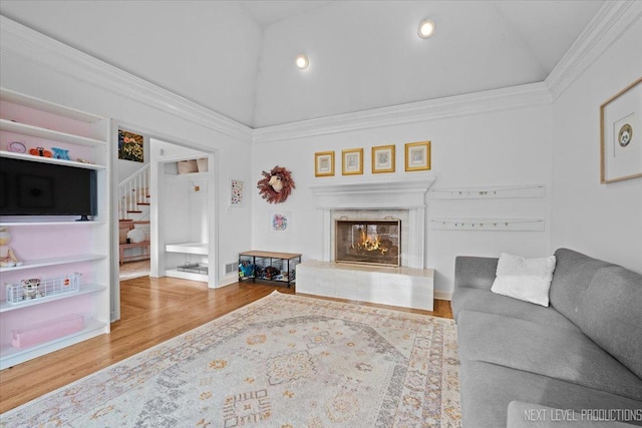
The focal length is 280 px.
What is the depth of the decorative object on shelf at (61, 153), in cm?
239.8
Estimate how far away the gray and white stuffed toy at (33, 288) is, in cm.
224.8
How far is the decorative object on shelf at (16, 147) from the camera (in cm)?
220.3
